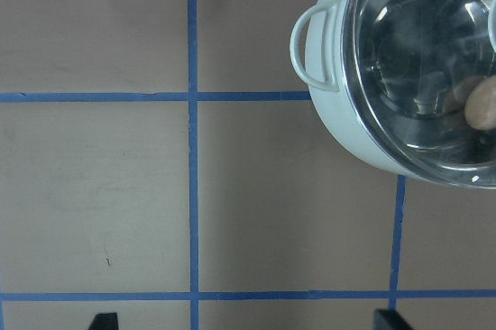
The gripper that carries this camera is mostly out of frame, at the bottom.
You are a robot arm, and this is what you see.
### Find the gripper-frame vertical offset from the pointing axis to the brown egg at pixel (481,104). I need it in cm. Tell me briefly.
It's 9.6cm up in the gripper's frame.

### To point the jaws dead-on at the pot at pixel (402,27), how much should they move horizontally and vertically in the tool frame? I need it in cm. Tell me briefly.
It's 17.8cm to the right and 17.2cm up.

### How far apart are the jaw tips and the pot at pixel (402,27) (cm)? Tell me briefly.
Distance is 36.6cm.

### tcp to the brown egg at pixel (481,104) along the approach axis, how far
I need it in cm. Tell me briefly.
Estimated 24.5cm.

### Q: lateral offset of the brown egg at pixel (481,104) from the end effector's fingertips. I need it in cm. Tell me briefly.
Probably 24.5cm to the right.

